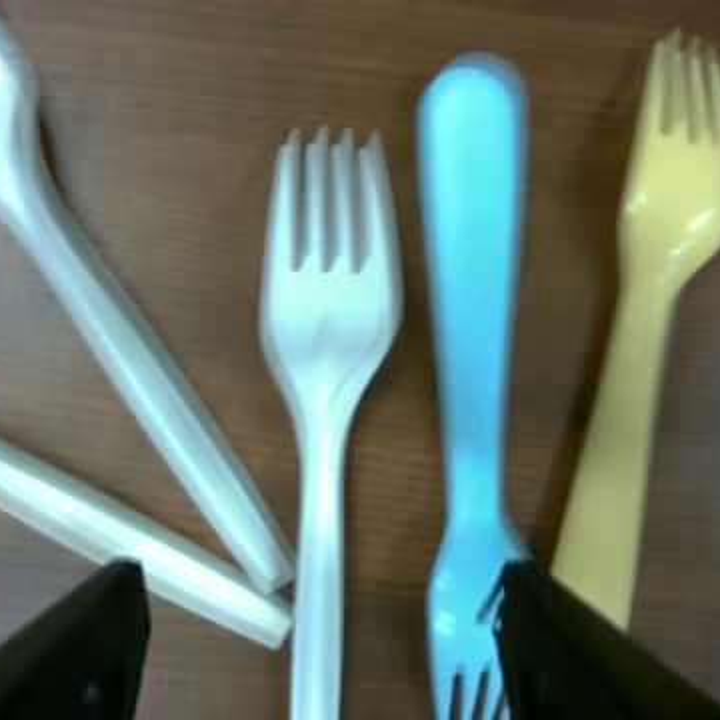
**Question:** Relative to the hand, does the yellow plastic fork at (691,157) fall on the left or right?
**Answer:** right

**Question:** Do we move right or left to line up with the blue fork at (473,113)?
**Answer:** right

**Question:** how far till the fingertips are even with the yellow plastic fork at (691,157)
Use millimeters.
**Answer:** 77 millimeters

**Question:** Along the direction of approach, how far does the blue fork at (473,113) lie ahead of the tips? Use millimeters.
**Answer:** 80 millimeters

